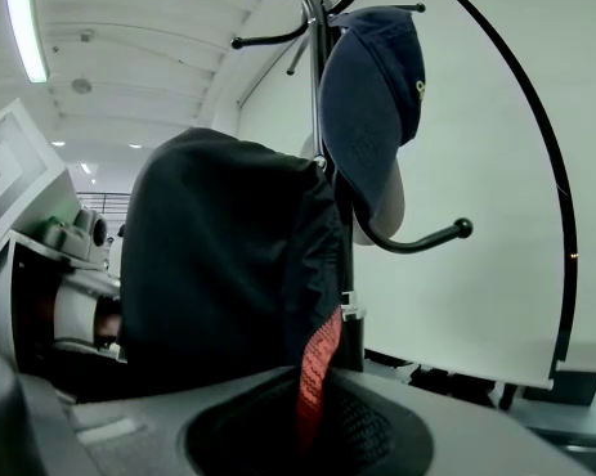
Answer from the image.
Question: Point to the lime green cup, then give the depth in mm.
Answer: The camera can't see the lime green cup from here.

